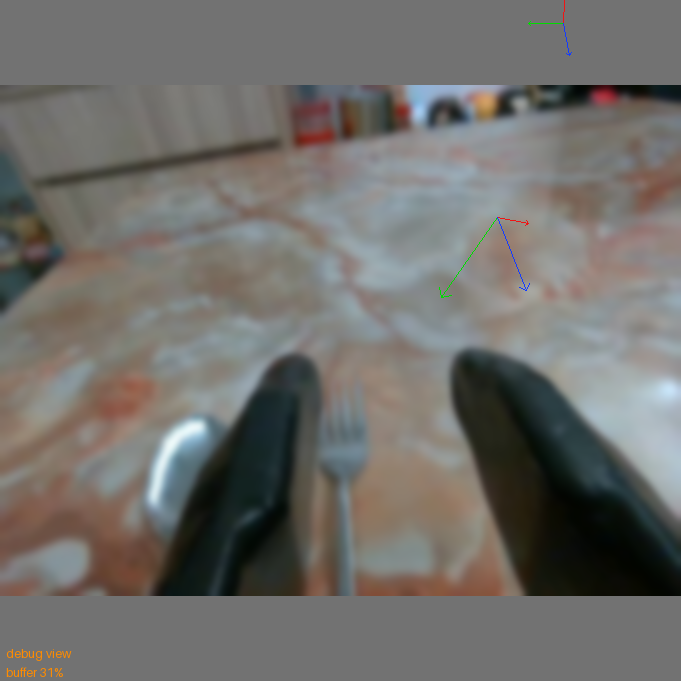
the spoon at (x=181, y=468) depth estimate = 7.1 inches
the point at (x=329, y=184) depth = 21.7 inches
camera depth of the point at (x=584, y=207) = 15.2 inches
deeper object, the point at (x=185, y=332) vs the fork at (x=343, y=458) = the point at (x=185, y=332)
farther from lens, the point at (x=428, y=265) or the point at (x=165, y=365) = the point at (x=428, y=265)
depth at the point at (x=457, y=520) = 6.4 inches
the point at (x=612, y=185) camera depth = 16.6 inches
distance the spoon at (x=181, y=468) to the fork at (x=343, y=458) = 2.7 inches
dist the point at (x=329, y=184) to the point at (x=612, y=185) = 12.3 inches
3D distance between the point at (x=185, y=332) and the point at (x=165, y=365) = 1.4 inches
